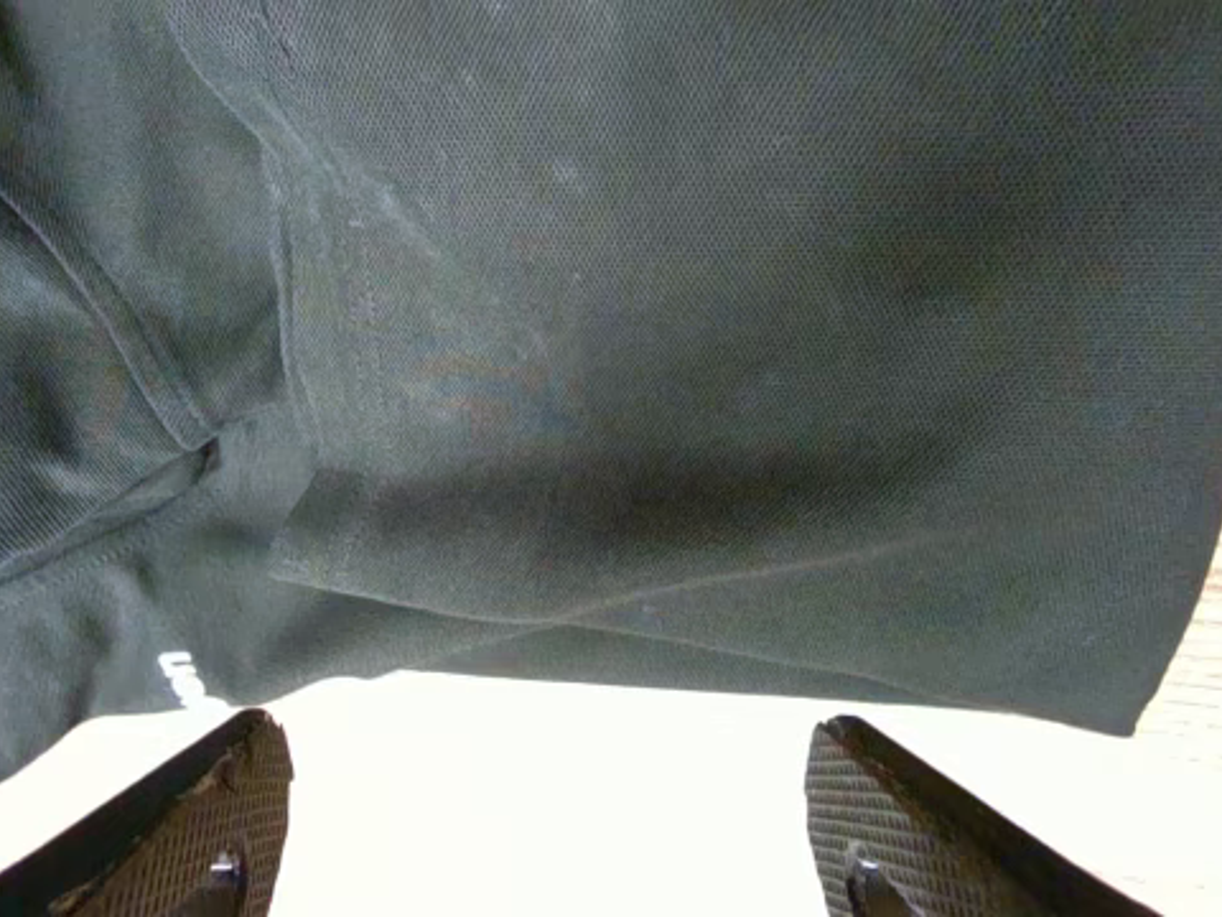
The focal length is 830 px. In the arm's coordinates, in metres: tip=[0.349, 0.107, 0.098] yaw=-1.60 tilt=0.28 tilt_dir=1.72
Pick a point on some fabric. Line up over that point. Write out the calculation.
Fabric: pixel (594, 342)
Where the gripper would land: (666, 427)
Gap right in the picture ≈ -0.016 m
Gap up in the picture ≈ 0.018 m
Picture right, in the arm's axes = (cos(yaw), sin(yaw)) = (cos(-1.60), sin(-1.60)) = (-0.029, -1.000)
Picture up, in the arm's axes = (-sin(yaw), cos(yaw)) = (1.000, -0.029)
Move = gap right × picture right + gap up × picture up = -0.016 × (-0.029, -1.000) + 0.018 × (1.000, -0.029) = (0.018, 0.015) m
Goal = tip + move = (0.349, 0.107) + (0.018, 0.015) = (0.367, 0.122) m
Length of the move = √(0.018² + 0.015²) = 0.023 m
Lined up before the move (within 0.02 m)? 0.023 ≥ 0.02, so no
